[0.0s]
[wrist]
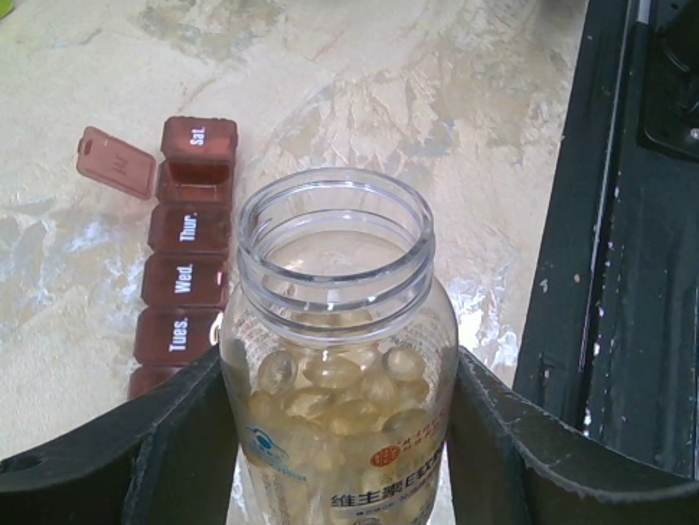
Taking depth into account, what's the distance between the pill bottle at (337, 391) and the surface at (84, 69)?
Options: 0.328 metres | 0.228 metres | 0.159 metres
0.328 metres
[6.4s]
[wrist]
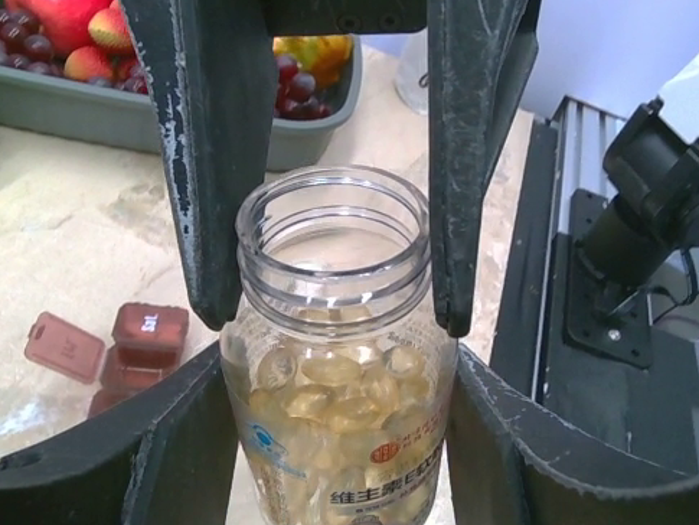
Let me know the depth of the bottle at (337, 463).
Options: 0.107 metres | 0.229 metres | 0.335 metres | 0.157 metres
0.107 metres
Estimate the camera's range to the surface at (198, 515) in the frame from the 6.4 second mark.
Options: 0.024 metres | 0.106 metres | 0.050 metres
0.106 metres
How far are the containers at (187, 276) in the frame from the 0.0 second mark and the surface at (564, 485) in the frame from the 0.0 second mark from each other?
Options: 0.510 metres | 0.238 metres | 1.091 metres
0.238 metres
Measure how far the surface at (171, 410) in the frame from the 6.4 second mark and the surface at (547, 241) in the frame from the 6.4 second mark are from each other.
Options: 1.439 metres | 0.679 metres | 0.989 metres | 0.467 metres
0.467 metres
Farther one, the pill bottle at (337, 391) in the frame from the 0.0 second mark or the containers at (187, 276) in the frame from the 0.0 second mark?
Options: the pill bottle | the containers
the containers
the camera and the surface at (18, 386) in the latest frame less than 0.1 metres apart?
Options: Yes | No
No
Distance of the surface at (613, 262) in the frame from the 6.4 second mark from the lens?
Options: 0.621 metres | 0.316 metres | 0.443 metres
0.443 metres
